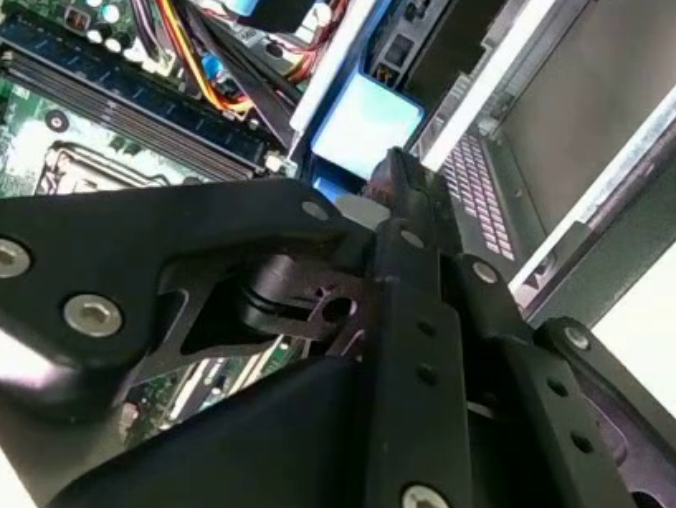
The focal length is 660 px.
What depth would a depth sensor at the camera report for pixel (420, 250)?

12.0 centimeters.

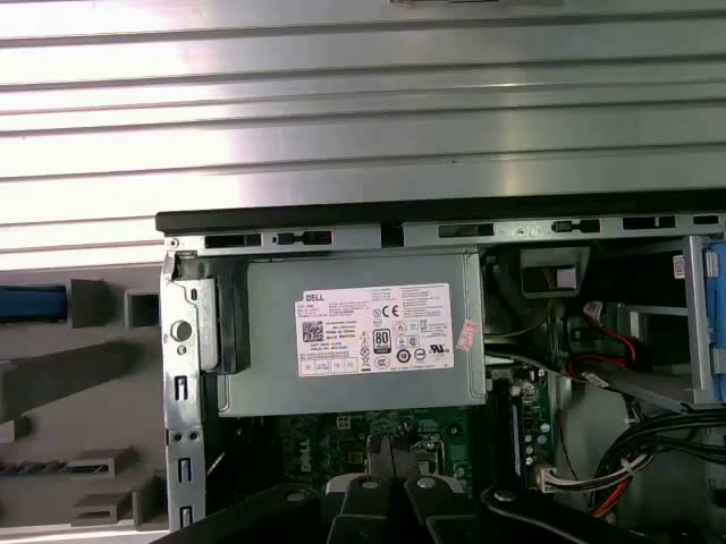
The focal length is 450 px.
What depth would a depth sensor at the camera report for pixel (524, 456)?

33.7 centimeters.

